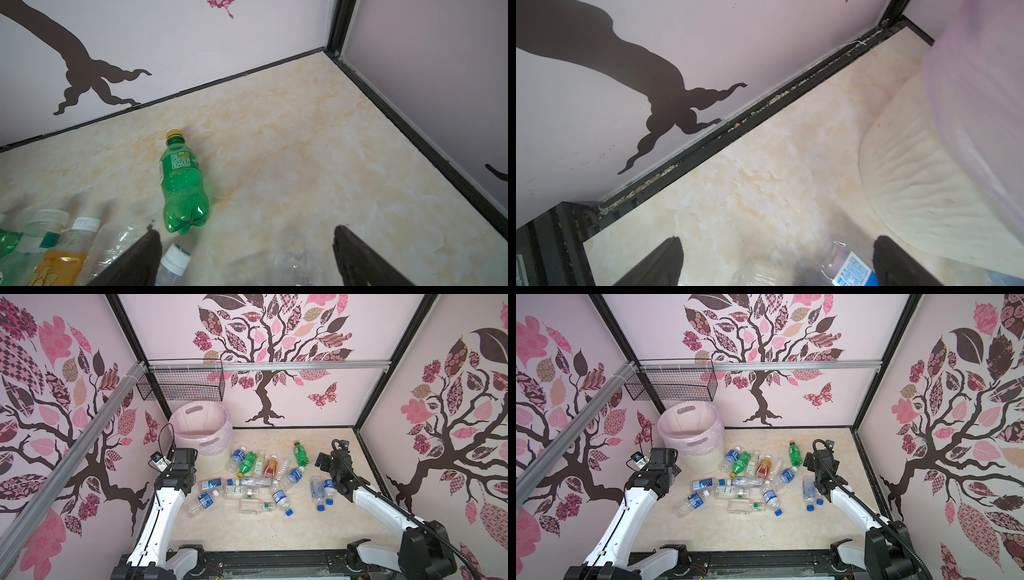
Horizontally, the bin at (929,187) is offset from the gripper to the right.
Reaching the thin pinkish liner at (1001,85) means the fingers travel 12 cm right, 6 cm up and 4 cm forward.
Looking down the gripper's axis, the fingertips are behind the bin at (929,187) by 8 cm.
